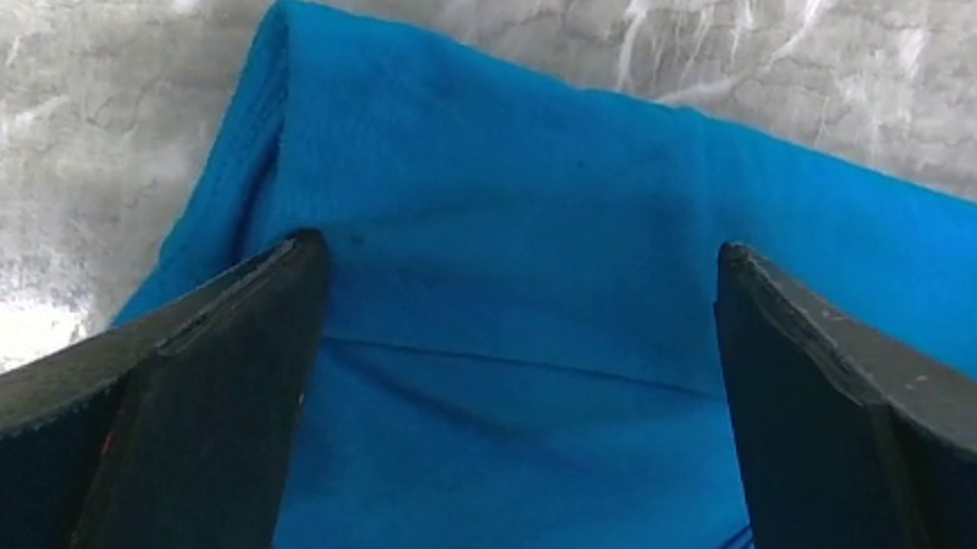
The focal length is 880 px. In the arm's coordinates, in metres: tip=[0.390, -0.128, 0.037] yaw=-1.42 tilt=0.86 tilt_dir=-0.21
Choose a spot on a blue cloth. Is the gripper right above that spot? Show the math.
Blue cloth: at (514, 509)
Where the gripper would land: (504, 250)
Offset right in the image ≈ 0.004 m
Offset up in the image ≈ -0.053 m
Image right, in the arm's axes = (cos(yaw), sin(yaw)) = (cos(-1.42), sin(-1.42)) = (0.150, -0.989)
Image up, in the arm's axes = (-sin(yaw), cos(yaw)) = (0.989, 0.150)
Move = offset right · image right + offset up · image up = 0.004 · (0.150, -0.989) + (-0.053) · (0.989, 0.150) = (-0.052, -0.012) m
Target = tip + move = (0.390, -0.128) + (-0.052, -0.012) = (0.338, -0.140) m
Distance to move = √((-0.052)² + (-0.012)²) = 0.053 m
Lined up (within 0.02 m)? 0.053 ≥ 0.02, so no
